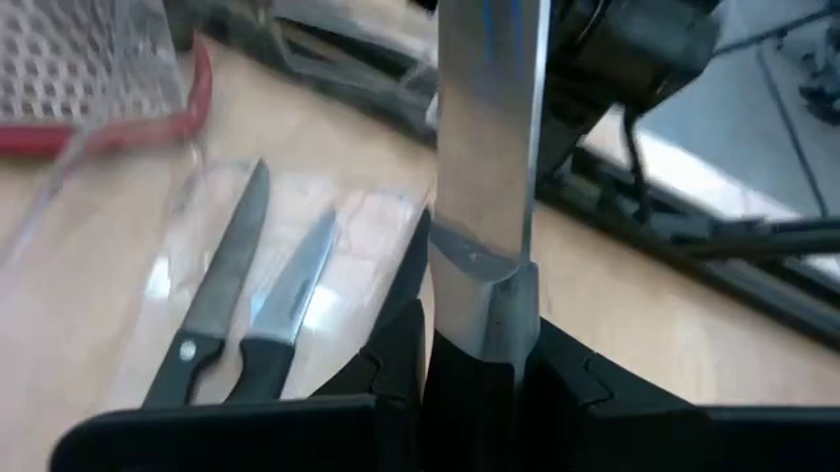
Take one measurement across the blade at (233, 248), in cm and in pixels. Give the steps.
Real span ≈ 1.8 cm
Opposite edges: (219, 243), (252, 256)
Apparent span = √((252 - 219)² + (256 - 243)²) = 35 px
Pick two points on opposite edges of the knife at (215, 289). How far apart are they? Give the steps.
Real span ≈ 1.9 cm
Opposite edges: (201, 282), (236, 299)
Apparent span = √((236 - 201)² + (299 - 282)²) = 39 px
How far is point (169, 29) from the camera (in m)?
0.206
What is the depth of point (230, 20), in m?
0.295
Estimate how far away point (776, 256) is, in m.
0.288
